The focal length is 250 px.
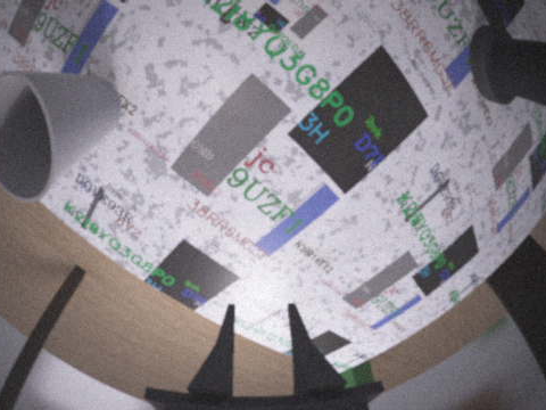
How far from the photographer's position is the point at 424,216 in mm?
262

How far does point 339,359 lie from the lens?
16.82 inches

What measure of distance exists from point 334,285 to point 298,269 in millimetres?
61

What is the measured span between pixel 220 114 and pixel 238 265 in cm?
16.7

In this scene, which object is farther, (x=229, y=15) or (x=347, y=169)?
(x=347, y=169)

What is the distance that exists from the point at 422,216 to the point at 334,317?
0.19 meters

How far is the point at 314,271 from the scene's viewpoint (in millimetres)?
288

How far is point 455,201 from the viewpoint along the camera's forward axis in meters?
0.26

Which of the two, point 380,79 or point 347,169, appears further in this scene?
point 347,169

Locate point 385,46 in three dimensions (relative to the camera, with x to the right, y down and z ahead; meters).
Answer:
(0.101, -0.136, 0.170)

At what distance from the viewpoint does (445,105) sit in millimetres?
197

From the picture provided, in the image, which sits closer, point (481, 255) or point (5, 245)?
point (481, 255)

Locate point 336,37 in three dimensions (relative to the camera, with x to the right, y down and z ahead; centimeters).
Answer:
(5.6, -13.6, 16.6)

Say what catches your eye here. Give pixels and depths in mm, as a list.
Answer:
- card (295, 19): 158 mm
- cup (26, 129): 119 mm

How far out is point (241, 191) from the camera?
0.754 feet

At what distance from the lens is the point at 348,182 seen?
9.17 inches

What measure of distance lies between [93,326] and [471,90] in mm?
2651

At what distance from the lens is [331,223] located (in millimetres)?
255
